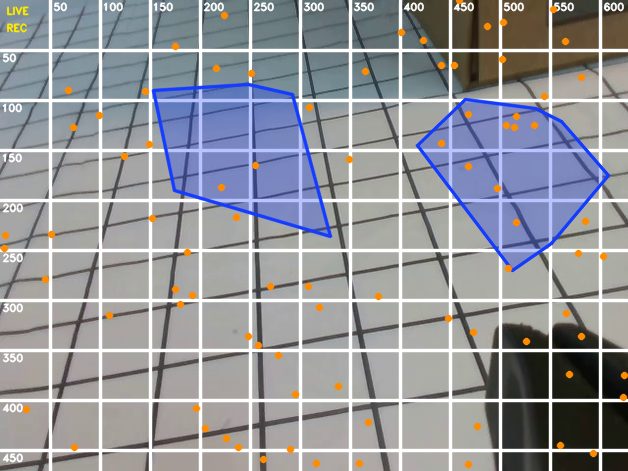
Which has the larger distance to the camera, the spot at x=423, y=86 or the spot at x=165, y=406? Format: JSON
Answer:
{"value": "spot at x=423, y=86"}
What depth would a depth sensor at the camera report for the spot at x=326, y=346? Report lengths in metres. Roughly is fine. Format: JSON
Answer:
{"value_m": 0.27}
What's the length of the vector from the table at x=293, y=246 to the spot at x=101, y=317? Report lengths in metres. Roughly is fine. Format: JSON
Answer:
{"value_m": 0.10}
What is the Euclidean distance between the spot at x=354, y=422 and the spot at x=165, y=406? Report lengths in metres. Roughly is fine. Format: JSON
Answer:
{"value_m": 0.08}
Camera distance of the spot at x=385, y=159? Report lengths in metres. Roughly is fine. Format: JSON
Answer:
{"value_m": 0.36}
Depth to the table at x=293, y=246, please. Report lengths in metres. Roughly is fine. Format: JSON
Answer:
{"value_m": 0.32}
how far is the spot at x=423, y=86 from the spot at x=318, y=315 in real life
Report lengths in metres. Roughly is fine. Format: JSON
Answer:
{"value_m": 0.21}
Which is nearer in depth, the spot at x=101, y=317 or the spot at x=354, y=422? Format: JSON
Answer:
{"value": "spot at x=354, y=422"}
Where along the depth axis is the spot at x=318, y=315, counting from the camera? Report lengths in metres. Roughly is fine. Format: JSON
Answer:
{"value_m": 0.28}
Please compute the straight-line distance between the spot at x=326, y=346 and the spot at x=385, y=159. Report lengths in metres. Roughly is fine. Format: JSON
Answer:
{"value_m": 0.14}
